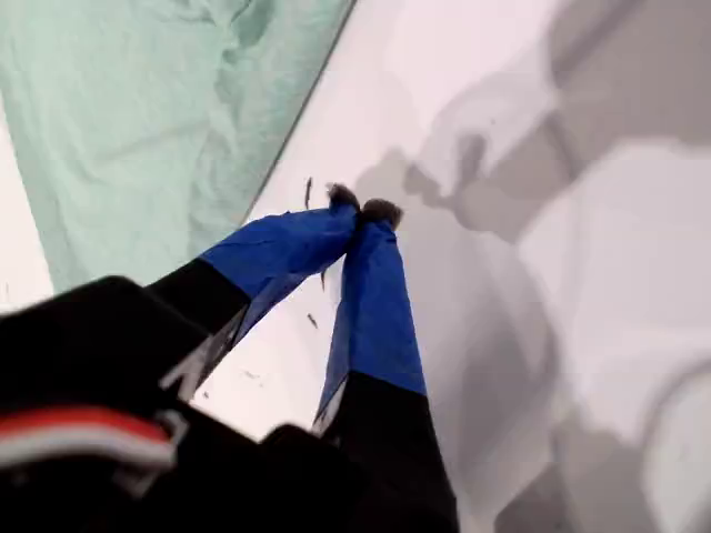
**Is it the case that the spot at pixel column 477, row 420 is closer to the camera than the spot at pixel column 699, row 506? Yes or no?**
No.

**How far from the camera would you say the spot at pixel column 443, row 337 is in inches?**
Around 7.4 inches.

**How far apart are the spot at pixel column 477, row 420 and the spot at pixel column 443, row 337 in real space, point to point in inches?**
Around 1.2 inches.

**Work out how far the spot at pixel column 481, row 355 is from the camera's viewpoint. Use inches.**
Around 7.1 inches.

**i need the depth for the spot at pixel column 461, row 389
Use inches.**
Around 7.3 inches.

